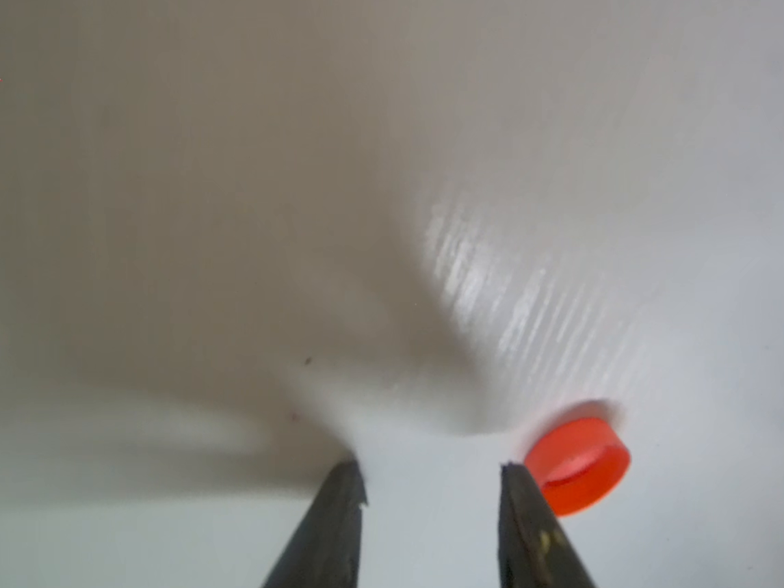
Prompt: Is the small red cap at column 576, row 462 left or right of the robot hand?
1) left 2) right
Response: 2

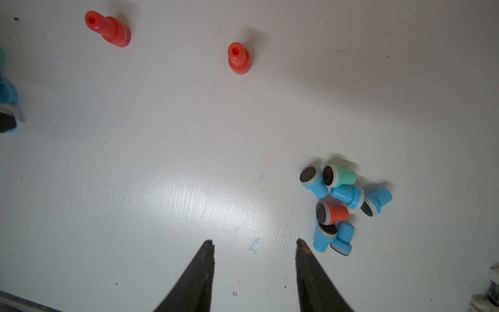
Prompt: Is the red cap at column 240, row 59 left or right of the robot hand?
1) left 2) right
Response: 1

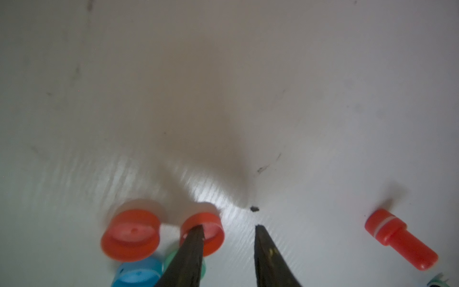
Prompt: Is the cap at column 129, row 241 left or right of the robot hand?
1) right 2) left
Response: 2

